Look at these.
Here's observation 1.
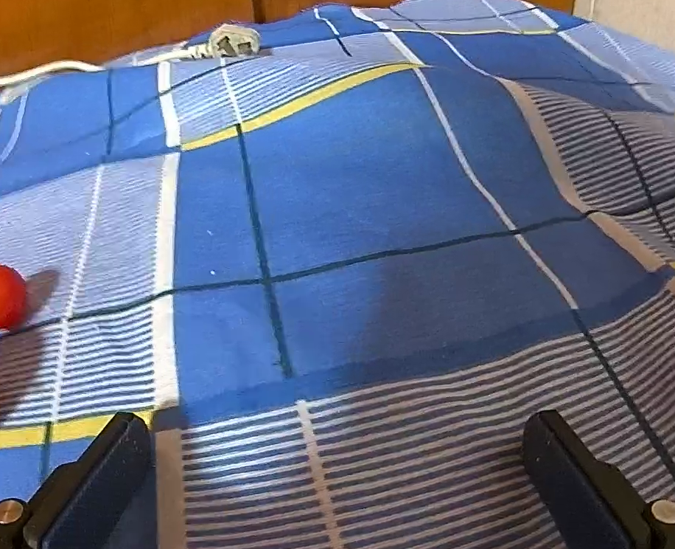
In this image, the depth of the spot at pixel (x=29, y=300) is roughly 0.154 metres.
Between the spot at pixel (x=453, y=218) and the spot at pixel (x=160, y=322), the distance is 0.116 metres.
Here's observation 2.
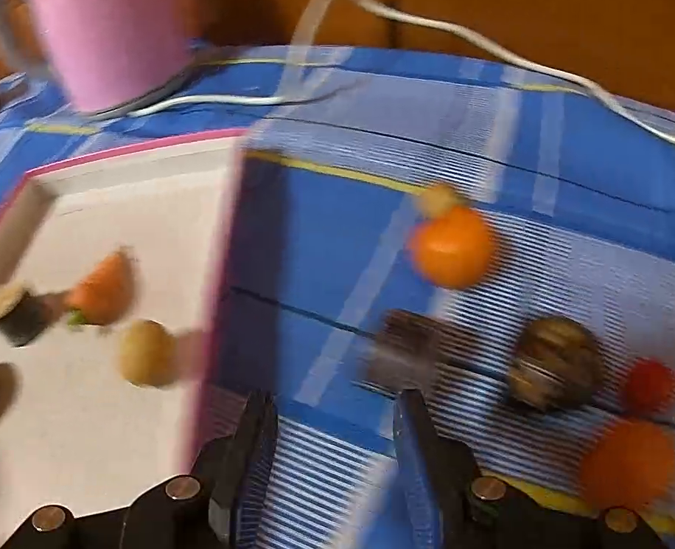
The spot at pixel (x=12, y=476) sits 0.162 metres from the camera.
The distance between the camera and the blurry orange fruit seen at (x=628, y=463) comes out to 0.122 metres.
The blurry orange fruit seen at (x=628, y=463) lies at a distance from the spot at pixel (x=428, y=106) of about 0.300 metres.
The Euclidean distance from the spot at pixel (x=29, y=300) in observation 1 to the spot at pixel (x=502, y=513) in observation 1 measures 0.183 metres.
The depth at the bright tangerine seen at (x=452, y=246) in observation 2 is 0.206 metres.
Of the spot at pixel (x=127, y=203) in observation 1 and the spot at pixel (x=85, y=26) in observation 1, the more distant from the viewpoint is the spot at pixel (x=85, y=26) in observation 1.
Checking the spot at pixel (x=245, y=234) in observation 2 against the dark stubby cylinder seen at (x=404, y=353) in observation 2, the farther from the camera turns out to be the spot at pixel (x=245, y=234) in observation 2.
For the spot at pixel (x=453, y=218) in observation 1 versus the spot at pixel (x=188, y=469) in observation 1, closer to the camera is the spot at pixel (x=188, y=469) in observation 1.
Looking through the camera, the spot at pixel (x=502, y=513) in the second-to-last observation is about 0.095 metres away.
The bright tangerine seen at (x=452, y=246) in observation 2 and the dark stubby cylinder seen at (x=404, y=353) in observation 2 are 0.065 metres apart.
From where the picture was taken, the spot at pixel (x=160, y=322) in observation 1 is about 0.143 metres away.
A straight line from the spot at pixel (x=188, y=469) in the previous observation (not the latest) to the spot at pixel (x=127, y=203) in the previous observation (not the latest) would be 0.134 metres long.
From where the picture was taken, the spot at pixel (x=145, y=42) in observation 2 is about 0.370 metres away.
